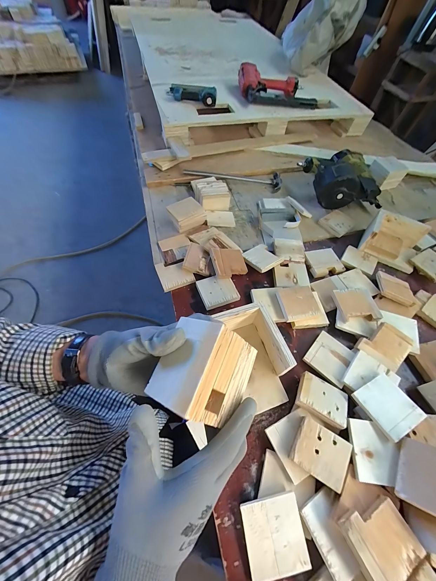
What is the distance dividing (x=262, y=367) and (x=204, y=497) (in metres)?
0.304

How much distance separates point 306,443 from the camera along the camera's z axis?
39.0cm

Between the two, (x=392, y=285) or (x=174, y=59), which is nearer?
(x=392, y=285)

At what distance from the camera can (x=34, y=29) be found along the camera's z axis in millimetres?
1445

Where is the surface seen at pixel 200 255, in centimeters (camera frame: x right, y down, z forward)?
(-4.6, -9.5, 61.2)

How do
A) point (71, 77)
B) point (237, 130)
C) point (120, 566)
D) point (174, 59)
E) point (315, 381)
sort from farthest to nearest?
point (71, 77), point (174, 59), point (237, 130), point (315, 381), point (120, 566)

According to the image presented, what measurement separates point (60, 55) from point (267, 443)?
8.257 feet

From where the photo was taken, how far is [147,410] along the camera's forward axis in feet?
0.675

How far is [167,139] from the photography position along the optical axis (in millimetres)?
831

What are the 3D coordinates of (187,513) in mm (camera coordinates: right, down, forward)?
(-24, 180, 182)

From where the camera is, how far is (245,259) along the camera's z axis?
630mm

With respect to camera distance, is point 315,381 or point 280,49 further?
point 280,49

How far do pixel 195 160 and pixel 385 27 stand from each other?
221.2cm

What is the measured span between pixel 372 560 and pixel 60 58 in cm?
269.8

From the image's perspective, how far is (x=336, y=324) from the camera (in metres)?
0.535

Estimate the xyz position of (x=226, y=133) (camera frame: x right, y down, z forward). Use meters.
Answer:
(0.036, -0.629, 0.909)

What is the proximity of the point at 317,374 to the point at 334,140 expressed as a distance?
1.064 m

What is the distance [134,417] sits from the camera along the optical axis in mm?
202

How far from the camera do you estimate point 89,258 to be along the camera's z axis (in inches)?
51.55

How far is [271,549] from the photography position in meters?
0.340

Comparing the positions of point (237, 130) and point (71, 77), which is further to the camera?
point (71, 77)

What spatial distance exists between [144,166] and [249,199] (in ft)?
1.289

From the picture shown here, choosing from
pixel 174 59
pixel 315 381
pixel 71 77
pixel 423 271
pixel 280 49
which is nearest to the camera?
pixel 315 381
